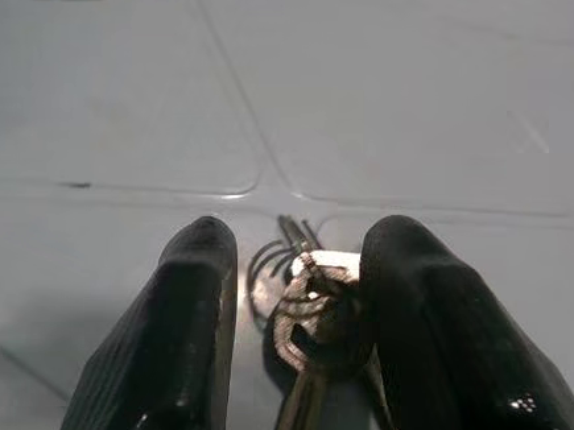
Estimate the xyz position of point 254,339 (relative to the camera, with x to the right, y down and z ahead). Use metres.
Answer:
(-0.007, 0.025, 0.109)

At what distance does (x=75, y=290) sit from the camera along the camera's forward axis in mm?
104

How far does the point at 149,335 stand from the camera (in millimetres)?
65

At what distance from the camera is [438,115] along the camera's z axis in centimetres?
19.1

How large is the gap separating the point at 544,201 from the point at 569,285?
0.034 meters

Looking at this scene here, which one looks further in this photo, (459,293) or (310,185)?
(310,185)

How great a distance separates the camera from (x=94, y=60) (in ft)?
0.480

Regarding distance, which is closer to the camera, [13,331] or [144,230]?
[13,331]

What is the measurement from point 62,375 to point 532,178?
16.0 centimetres

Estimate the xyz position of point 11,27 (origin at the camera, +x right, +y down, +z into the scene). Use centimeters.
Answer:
(-7.7, -5.2, 14.2)

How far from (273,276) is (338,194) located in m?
0.037

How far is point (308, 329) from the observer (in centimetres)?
11.0

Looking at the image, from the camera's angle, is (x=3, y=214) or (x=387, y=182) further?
(x=387, y=182)

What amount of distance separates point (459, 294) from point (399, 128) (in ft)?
0.373

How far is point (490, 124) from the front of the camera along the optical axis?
19.9 centimetres

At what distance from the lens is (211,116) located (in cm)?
14.9

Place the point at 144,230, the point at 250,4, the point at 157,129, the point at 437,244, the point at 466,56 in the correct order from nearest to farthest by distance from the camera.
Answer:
1. the point at 437,244
2. the point at 144,230
3. the point at 157,129
4. the point at 250,4
5. the point at 466,56

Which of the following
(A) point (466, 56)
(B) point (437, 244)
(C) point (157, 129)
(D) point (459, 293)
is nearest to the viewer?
(D) point (459, 293)

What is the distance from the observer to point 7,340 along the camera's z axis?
94mm

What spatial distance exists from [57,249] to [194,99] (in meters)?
0.063

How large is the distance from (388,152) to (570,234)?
6.4 centimetres

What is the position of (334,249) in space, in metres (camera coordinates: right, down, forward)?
(0.011, 0.009, 0.132)

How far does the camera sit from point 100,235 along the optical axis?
113 millimetres
